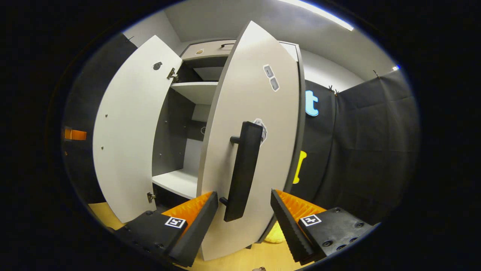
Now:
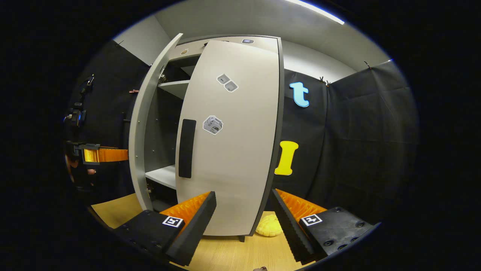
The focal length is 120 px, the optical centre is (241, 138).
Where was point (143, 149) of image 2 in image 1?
[150, 153]
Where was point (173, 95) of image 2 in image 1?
[183, 97]
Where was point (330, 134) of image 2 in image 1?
[337, 143]
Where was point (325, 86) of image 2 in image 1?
[333, 95]
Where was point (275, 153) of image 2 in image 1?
[295, 163]
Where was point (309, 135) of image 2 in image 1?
[317, 144]
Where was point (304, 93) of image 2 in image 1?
[314, 102]
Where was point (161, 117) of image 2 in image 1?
[171, 119]
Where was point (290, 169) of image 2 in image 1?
[297, 178]
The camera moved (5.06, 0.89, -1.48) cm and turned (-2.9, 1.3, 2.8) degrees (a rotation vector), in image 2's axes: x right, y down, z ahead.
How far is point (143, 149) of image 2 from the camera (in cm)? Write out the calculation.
Match in image 1: (150, 153)
Lens distortion: too large to triangulate
Depth by eye ~ 37.4 cm
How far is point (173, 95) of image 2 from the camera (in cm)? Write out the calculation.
Match in image 1: (183, 97)
Lens distortion: too large to triangulate
Depth by eye ~ 53.2 cm
